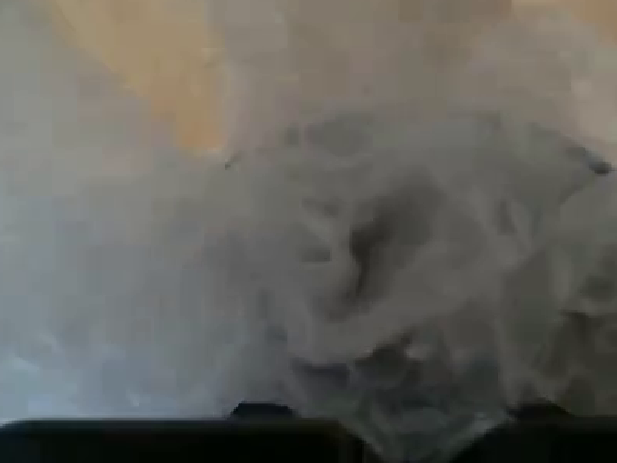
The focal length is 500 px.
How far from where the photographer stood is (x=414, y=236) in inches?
4.92

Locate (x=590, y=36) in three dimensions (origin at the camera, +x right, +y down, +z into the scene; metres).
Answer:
(0.078, -0.054, 0.135)

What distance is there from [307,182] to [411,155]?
28 millimetres

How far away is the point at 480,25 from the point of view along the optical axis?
0.14 meters

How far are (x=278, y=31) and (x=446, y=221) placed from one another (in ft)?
0.23

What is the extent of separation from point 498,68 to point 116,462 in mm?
134

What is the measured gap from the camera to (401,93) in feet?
0.44

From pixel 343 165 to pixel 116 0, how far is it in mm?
95

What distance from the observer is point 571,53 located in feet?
0.44

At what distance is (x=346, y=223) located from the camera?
126 millimetres

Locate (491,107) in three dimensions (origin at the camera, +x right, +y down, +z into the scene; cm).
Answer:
(4.9, -3.3, 13.2)

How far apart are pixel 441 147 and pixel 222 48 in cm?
6.9

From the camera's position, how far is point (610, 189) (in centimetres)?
12.5

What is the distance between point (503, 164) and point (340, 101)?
0.05m

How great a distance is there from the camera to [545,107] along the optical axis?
0.13m

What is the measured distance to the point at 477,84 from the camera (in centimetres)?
13.4

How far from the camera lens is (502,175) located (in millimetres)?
127

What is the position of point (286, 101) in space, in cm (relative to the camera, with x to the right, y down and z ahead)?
(-0.6, -3.6, 13.8)
